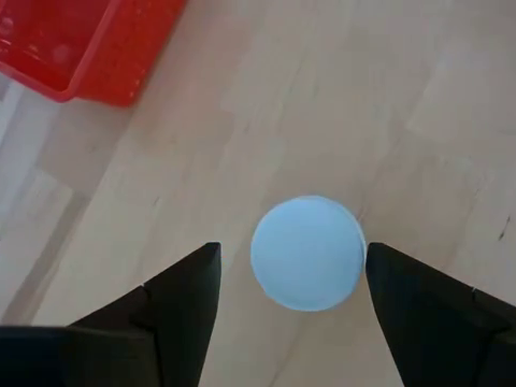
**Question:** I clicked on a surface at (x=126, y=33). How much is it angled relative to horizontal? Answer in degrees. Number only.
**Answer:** 82

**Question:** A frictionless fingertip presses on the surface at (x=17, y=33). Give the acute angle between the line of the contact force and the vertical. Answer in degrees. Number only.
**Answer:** 0

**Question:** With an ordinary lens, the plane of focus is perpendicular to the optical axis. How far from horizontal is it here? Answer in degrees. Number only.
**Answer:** 12

